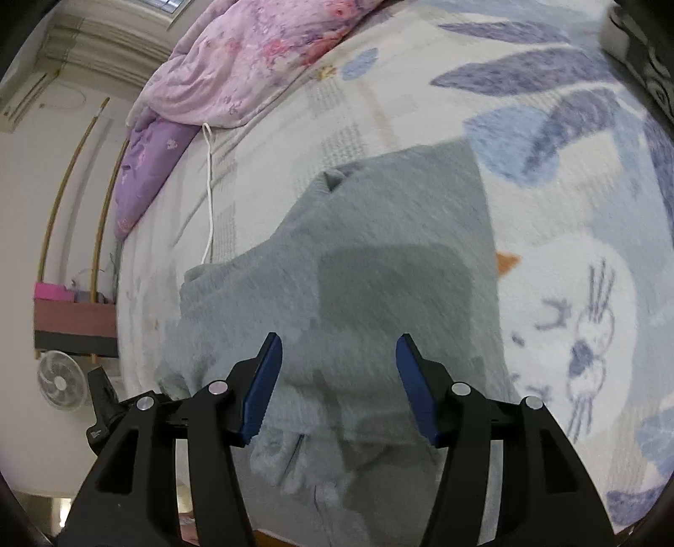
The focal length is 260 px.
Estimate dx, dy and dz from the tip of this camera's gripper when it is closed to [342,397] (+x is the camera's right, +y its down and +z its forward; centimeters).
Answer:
(0.4, 5.5, 5.0)

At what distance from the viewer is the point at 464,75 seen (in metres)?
0.18

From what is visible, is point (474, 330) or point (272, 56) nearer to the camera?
point (474, 330)

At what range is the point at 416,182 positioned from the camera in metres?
0.18

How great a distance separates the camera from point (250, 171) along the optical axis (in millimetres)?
357

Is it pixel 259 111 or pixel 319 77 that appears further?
pixel 259 111

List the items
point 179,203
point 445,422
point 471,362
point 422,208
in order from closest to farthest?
point 445,422
point 471,362
point 422,208
point 179,203

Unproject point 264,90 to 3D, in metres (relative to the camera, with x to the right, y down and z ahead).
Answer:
(-0.118, -0.308, 0.339)

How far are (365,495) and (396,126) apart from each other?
0.36 meters

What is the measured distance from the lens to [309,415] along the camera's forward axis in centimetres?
18.8

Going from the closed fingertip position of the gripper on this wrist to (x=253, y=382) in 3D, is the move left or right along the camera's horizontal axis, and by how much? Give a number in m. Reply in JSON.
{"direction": "left", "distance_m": 0.029}

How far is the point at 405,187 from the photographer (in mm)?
184

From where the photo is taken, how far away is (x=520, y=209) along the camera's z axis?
151 millimetres

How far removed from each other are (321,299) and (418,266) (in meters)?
0.08

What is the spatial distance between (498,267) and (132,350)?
94.2 cm

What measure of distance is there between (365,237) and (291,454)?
204 mm

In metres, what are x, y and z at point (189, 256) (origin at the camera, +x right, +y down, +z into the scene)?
(-0.270, -0.036, 0.429)

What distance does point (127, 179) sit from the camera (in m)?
0.72

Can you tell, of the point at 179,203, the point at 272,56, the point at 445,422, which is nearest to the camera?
the point at 445,422

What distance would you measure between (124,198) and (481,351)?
1.10 metres

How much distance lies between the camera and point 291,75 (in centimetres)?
31.6

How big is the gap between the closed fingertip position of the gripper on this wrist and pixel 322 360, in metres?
0.07

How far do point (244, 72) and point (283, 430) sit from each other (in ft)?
1.79

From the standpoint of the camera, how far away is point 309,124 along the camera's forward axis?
11.82 inches

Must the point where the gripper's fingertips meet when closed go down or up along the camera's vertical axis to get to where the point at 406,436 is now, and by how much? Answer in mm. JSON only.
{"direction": "down", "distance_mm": 81}

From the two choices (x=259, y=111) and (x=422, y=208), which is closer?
(x=422, y=208)

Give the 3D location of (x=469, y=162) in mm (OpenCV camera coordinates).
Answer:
(105, -89, 170)
